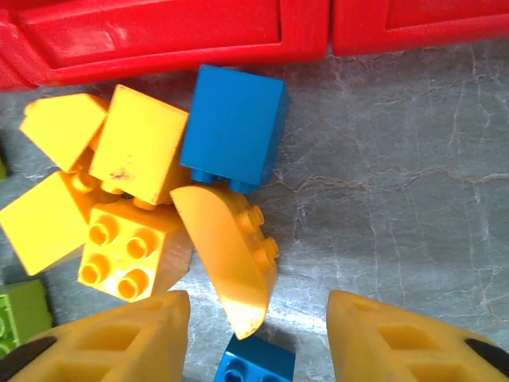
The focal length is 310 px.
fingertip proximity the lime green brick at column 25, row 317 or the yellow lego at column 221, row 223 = The yellow lego.
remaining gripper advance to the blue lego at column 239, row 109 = 4.4 centimeters.
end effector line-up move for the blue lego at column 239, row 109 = 0.7 centimeters to the left / 4.9 centimeters up.
